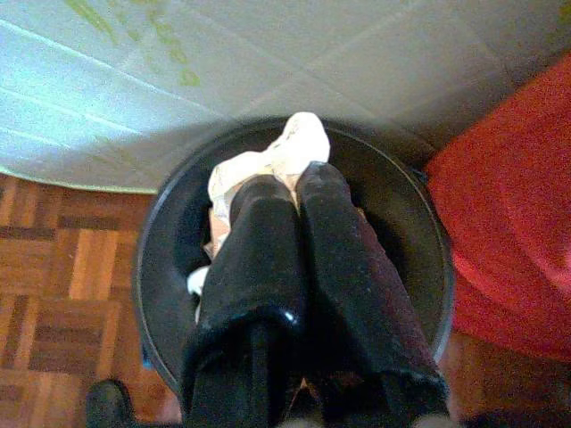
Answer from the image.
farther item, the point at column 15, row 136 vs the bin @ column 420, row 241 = point at column 15, row 136
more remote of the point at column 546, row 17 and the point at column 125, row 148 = point at column 125, row 148
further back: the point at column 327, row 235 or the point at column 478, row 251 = point at column 478, row 251
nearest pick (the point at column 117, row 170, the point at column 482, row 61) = point at column 482, row 61
